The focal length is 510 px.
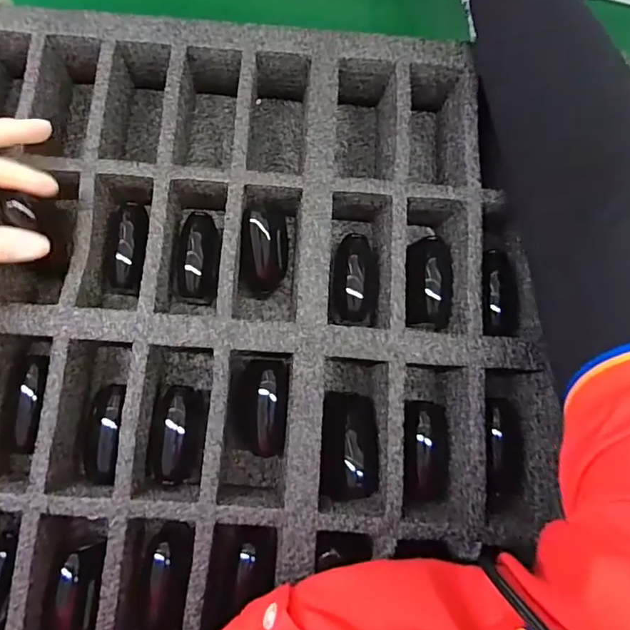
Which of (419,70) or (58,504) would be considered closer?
(58,504)

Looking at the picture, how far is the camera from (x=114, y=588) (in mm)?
295

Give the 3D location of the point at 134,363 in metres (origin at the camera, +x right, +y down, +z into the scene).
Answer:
(-0.111, 0.028, 0.307)

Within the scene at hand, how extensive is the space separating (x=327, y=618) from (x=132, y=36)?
1.221 feet

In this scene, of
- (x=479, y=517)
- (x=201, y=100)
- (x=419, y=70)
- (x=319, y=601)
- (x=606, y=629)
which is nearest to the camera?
(x=606, y=629)

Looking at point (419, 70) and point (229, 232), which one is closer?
point (229, 232)

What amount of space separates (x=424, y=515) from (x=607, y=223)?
0.204m

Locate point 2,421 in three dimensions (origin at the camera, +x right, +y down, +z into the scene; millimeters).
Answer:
(-203, 67, 322)

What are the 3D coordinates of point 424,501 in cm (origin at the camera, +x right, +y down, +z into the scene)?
(6.5, 11.2, 33.4)

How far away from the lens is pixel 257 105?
0.396 meters

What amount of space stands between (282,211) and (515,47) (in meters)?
0.187

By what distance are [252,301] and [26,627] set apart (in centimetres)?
23.4

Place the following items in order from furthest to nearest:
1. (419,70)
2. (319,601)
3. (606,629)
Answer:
(419,70)
(319,601)
(606,629)

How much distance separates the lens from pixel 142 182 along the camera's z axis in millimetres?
331

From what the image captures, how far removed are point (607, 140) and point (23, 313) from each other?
367 mm

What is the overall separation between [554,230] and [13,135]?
0.340 m

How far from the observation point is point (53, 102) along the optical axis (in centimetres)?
34.0

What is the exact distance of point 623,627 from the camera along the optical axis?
0.187 metres

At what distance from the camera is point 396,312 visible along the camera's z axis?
0.329 metres

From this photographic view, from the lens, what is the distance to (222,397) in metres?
0.311

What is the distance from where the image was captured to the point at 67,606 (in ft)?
1.018

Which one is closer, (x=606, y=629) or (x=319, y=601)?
(x=606, y=629)

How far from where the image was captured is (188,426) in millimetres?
329
